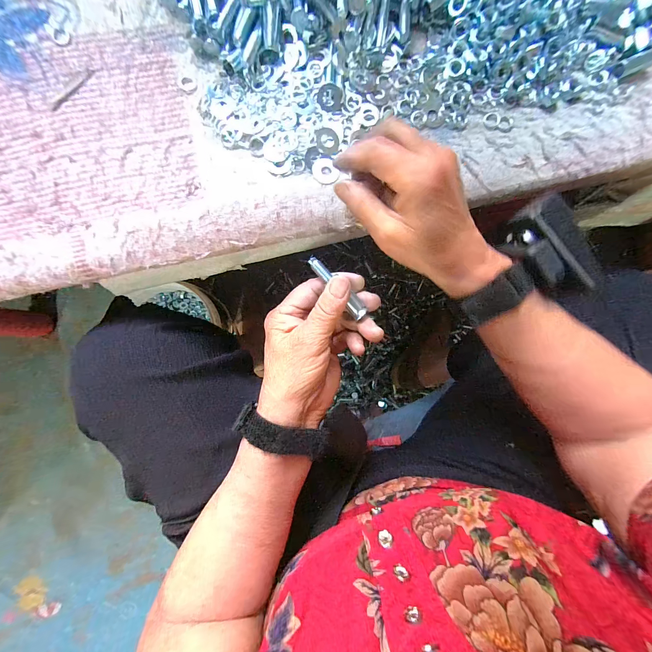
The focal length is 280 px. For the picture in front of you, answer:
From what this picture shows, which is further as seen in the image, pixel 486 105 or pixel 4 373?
pixel 4 373

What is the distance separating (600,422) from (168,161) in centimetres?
39.5

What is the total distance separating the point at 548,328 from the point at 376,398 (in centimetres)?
51.7

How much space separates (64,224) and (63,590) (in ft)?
2.939

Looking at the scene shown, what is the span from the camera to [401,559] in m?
0.221

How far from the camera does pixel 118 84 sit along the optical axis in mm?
241

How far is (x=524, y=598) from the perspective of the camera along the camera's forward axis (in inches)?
6.75

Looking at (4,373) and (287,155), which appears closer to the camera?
(287,155)

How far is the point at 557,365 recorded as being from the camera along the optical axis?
205 mm

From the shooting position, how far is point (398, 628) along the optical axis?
0.599ft

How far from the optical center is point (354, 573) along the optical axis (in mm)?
213

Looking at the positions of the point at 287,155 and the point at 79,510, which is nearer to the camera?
the point at 287,155

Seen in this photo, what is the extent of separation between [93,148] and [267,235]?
0.520 ft

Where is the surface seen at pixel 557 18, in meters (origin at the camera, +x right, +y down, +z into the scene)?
(0.204, -0.272, 0.249)

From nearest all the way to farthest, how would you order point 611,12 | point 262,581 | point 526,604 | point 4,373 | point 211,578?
1. point 526,604
2. point 211,578
3. point 262,581
4. point 611,12
5. point 4,373

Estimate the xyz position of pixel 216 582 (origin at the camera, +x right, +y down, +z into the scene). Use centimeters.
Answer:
(-7.9, 18.4, 20.2)

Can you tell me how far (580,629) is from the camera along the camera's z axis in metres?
0.147

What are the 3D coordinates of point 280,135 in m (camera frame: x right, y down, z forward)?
(-0.039, -0.161, 0.238)

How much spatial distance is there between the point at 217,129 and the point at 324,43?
12.1 cm

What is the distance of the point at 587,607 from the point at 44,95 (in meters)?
0.527

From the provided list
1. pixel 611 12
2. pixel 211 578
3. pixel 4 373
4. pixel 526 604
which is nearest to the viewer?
pixel 526 604

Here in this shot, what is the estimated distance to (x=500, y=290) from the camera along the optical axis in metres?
0.197

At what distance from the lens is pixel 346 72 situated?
247 millimetres
